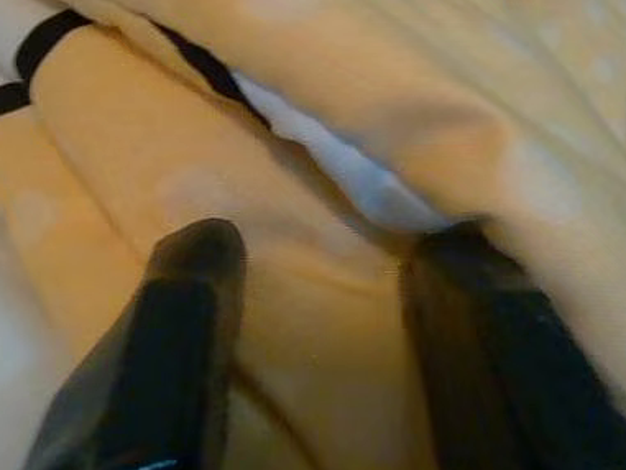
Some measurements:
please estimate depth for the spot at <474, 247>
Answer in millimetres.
roughly 92 millimeters
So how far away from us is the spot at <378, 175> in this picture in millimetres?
roughly 96 millimeters
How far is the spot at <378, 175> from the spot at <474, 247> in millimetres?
roughly 17 millimeters
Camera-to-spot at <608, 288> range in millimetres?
roughly 89 millimeters
